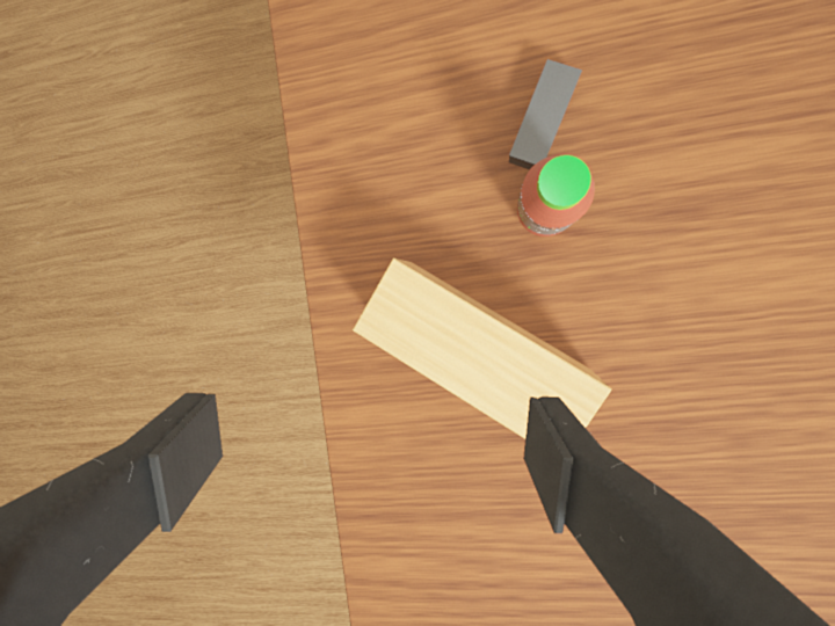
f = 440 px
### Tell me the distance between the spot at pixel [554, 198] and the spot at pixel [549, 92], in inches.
5

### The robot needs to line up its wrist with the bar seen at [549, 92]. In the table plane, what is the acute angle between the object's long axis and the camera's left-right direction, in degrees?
69

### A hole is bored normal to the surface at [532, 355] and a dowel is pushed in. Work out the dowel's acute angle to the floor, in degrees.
90

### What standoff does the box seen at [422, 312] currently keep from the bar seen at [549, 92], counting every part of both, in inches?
4

